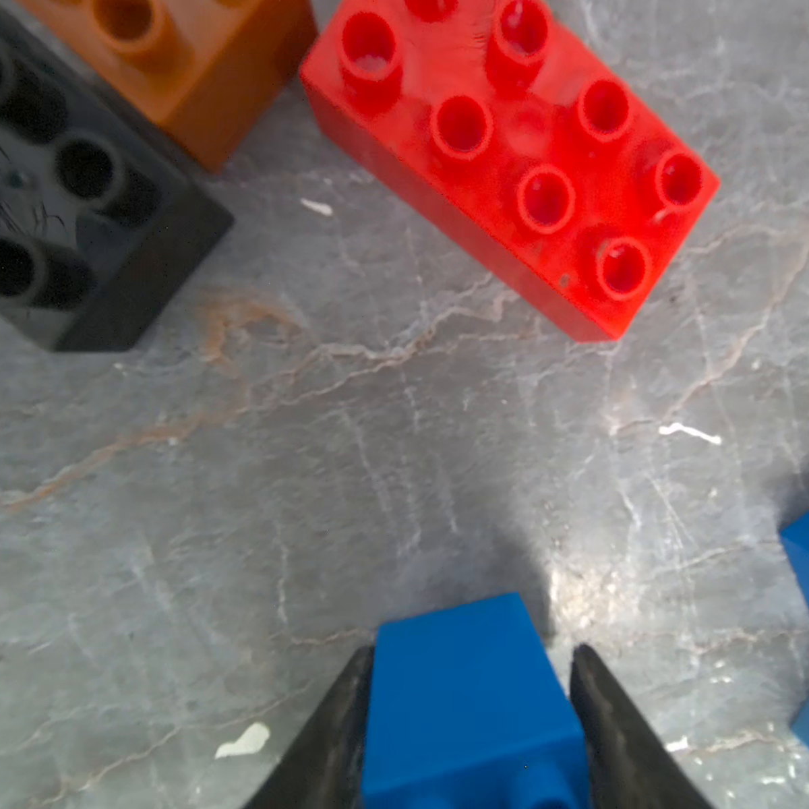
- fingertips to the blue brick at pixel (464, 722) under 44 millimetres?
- Yes.
